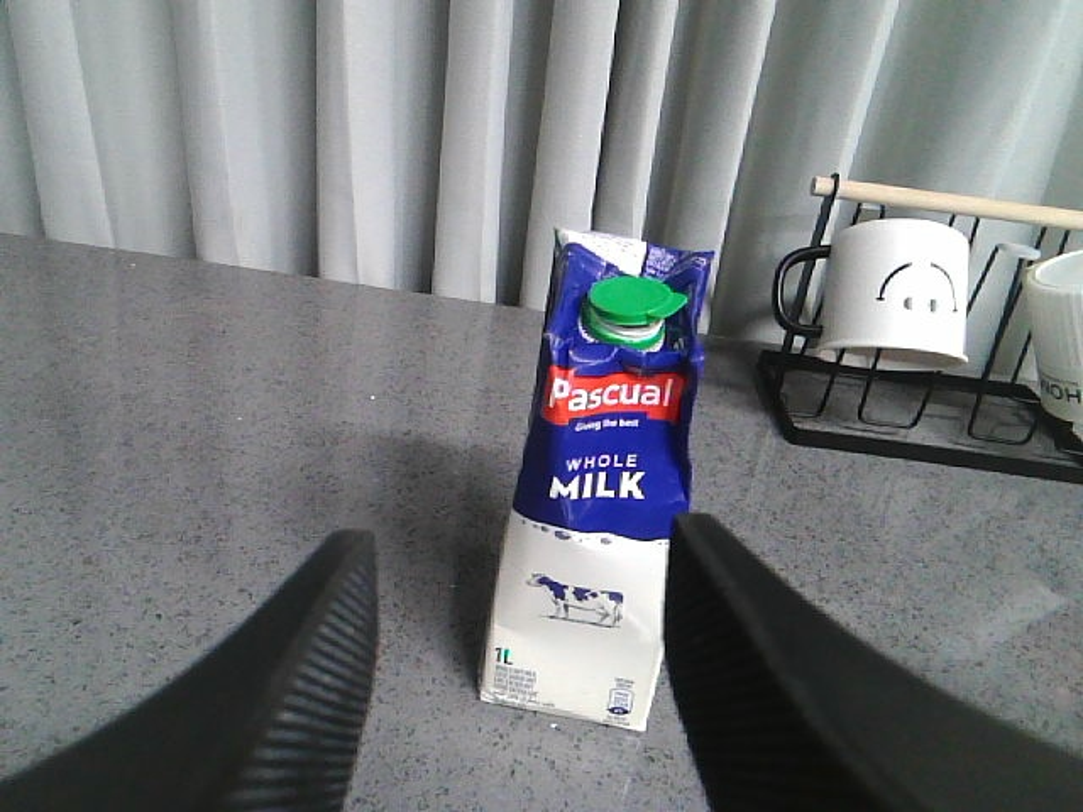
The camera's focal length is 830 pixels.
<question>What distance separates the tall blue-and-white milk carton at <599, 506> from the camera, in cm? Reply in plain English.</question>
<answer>The tall blue-and-white milk carton at <599, 506> lies at roughly 31.0 centimetres from the camera.</answer>
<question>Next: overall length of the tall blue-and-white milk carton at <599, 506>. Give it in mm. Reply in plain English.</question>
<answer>In real life, the tall blue-and-white milk carton at <599, 506> is about 205 millimetres long.</answer>
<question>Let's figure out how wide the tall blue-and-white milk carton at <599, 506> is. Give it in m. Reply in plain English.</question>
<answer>The width of the tall blue-and-white milk carton at <599, 506> is 0.064 metres.</answer>
